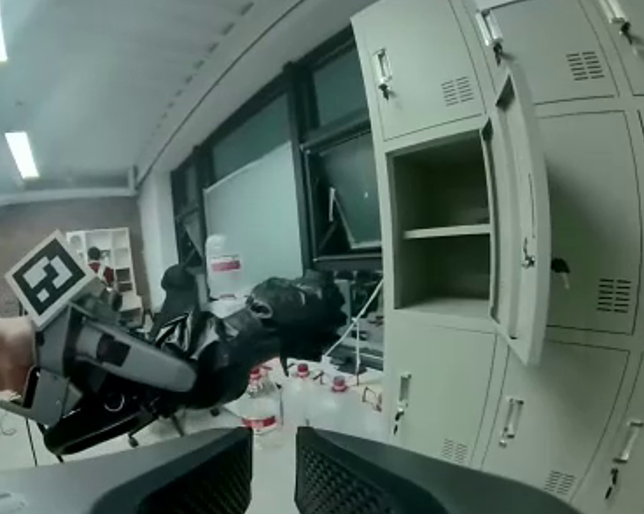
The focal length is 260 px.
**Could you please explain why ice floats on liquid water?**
Ice floats because water expands as it freezes, making ice less dense than liquid water.

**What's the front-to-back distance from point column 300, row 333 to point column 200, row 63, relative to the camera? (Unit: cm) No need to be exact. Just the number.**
173

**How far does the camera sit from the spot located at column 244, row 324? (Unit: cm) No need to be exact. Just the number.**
23

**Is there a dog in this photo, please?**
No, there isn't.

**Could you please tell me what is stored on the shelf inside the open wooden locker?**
The open locker looks like pale painted metal rather than wood, and its shelf appears empty.

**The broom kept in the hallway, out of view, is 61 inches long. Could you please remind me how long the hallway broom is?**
61 inches

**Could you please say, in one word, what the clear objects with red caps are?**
Bottles

